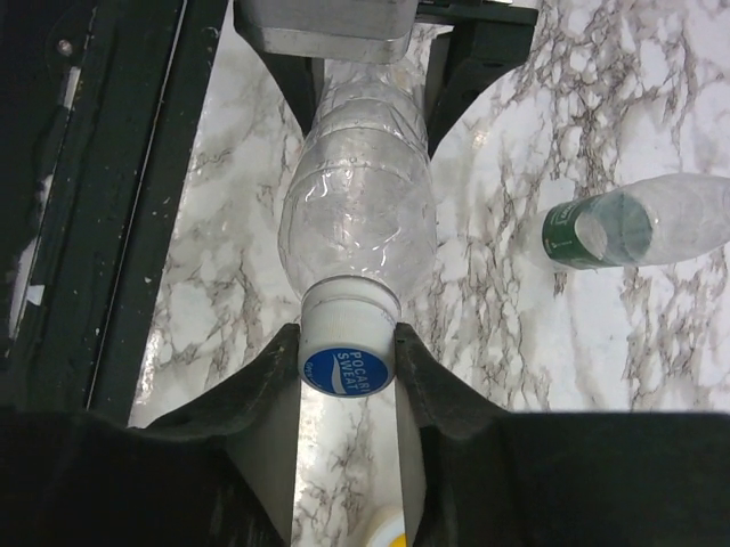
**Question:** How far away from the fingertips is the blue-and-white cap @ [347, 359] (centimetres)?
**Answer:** The fingertips are 2.1 cm from the blue-and-white cap @ [347, 359].

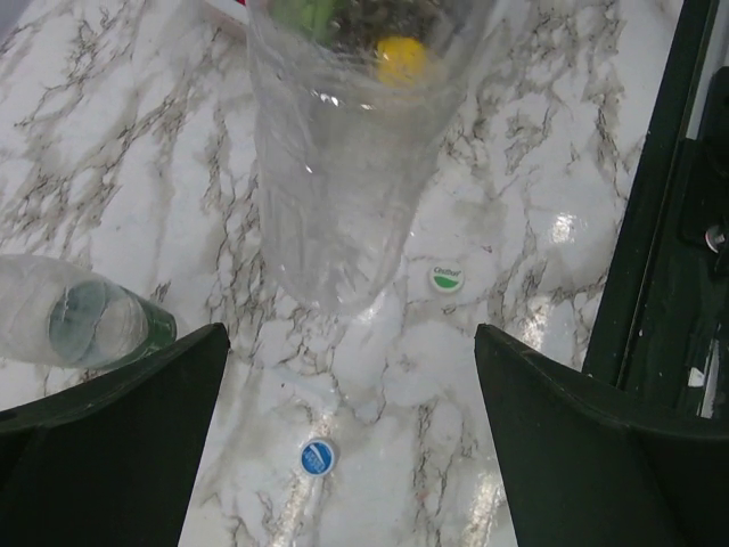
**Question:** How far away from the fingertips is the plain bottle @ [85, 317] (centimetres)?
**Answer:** The fingertips are 18.9 cm from the plain bottle @ [85, 317].

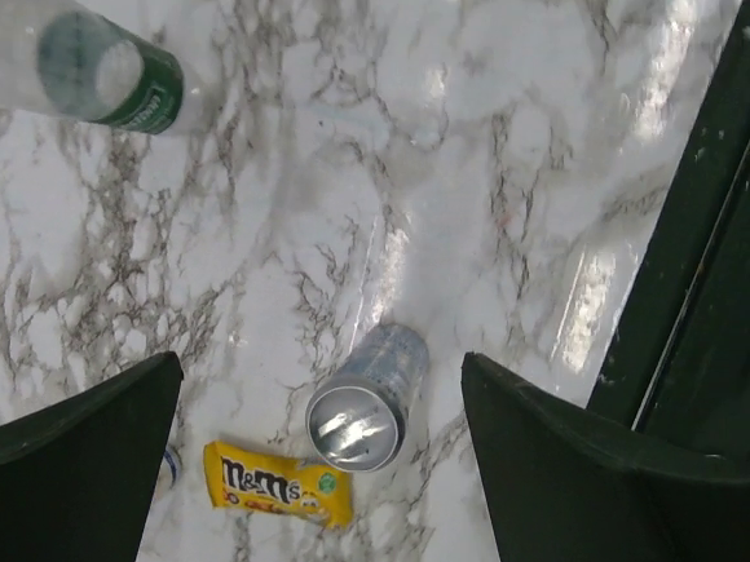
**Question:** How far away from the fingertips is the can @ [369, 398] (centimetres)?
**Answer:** The fingertips are 10.7 cm from the can @ [369, 398].

